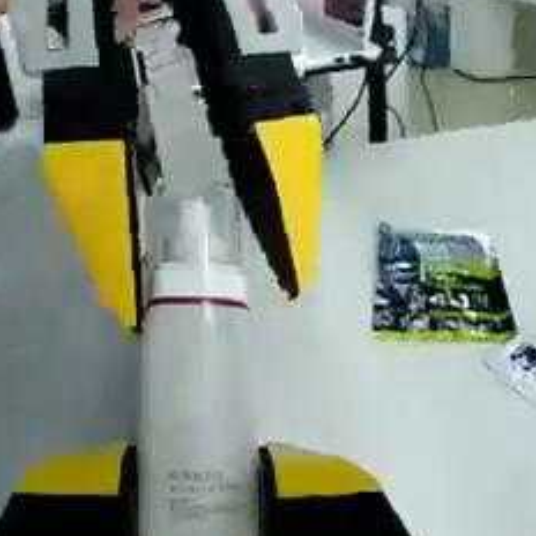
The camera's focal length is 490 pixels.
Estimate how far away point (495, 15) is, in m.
2.84
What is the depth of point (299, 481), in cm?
8.9
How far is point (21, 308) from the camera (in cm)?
29.7
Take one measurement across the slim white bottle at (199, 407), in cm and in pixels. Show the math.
Physical span ≈ 2.6 cm
Edges: (139, 407), (250, 407)
Span in the image = 250 - 139 = 111 px
